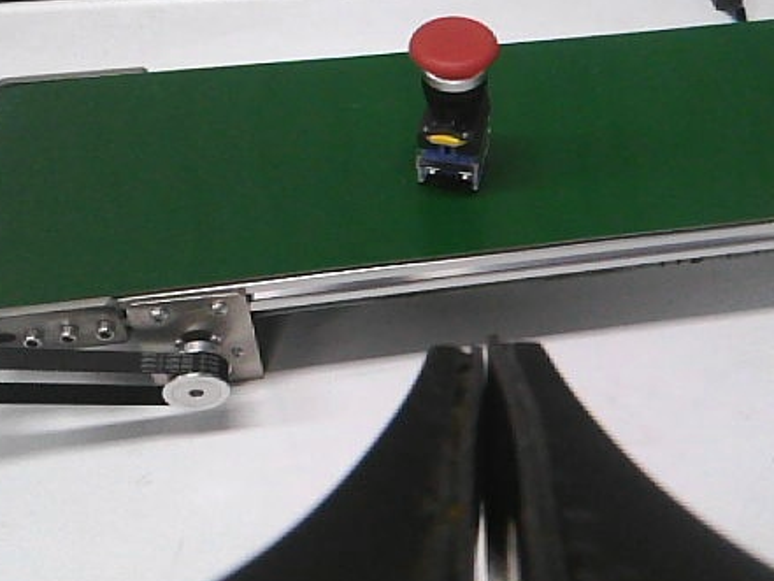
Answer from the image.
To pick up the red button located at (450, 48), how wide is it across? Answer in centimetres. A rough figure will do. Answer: about 4 cm
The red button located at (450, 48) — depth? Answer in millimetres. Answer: about 356 mm
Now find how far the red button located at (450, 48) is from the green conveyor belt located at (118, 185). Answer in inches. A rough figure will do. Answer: about 7 in
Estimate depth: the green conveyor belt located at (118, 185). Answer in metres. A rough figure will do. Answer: about 0.40 m
